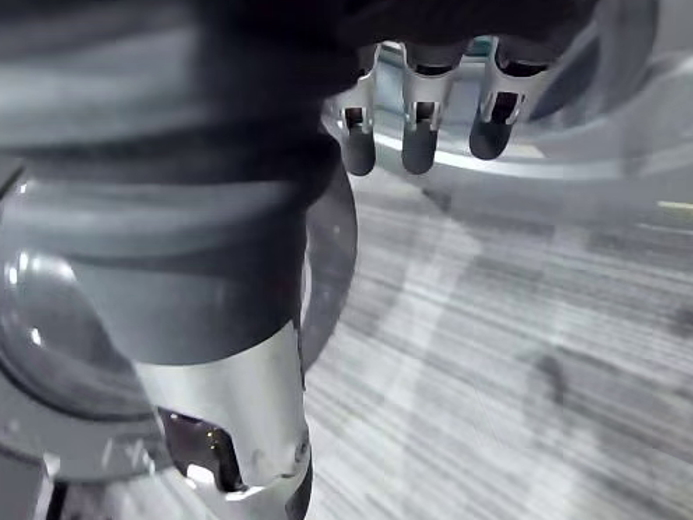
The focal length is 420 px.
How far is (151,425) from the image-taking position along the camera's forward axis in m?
0.458

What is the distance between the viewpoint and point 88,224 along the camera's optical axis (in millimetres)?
52

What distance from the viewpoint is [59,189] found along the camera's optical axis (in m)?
0.053

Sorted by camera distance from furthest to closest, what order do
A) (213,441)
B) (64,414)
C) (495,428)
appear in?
(495,428) > (64,414) > (213,441)

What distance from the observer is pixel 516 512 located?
58.6 centimetres

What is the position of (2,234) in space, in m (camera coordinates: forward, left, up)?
(0.341, 0.265, 0.020)

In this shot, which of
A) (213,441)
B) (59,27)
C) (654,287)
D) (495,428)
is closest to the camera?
(59,27)

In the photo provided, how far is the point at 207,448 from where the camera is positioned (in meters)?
0.068

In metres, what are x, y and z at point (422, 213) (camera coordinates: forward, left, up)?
(0.784, -0.144, 0.088)

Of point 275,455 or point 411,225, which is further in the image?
point 411,225

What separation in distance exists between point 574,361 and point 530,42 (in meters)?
0.576

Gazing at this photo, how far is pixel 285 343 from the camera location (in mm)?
68

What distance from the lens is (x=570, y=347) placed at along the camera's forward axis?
57.3 cm

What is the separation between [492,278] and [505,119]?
1.800 ft

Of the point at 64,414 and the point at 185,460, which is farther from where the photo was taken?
the point at 64,414

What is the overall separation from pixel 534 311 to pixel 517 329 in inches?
1.49

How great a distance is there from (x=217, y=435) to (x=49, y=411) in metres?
0.425

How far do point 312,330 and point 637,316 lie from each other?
42.3cm

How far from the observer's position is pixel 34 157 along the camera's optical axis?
51 mm

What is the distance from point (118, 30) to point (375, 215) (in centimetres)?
82.6

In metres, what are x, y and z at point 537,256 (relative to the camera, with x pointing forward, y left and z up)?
(0.625, -0.291, 0.005)

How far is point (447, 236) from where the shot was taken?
737mm

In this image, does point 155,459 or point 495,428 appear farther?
point 495,428
